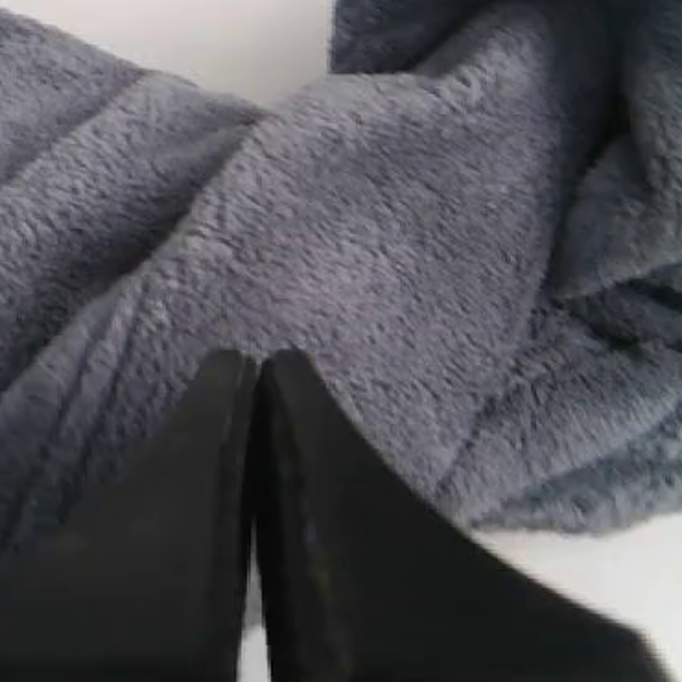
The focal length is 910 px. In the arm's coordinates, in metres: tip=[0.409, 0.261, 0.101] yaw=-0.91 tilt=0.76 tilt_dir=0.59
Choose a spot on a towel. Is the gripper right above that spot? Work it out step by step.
Towel: pixel (539, 223)
Going straight down, the gripper lands at: (206, 526)
Error right in the image ≈ 0.060 m
Error up in the image ≈ 0.052 m
Image right, in the arm's axes = (cos(yaw), sin(yaw)) = (cos(-0.91), sin(-0.91)) = (0.614, -0.790)
Image up, in the arm's axes = (-sin(yaw), cos(yaw)) = (0.790, 0.614)
Move = error right * image right + error up * image up = 0.060 * (0.614, -0.790) + 0.052 * (0.790, 0.614) = (0.078, -0.015) m
Target = tip + move = (0.409, 0.261) + (0.078, -0.015) = (0.487, 0.246) m
Distance to move = sqrt(0.078^2 + (-0.015)^2) = 0.079 m
Lined up (within 0.02 m)? 0.079 >= 0.02, so no
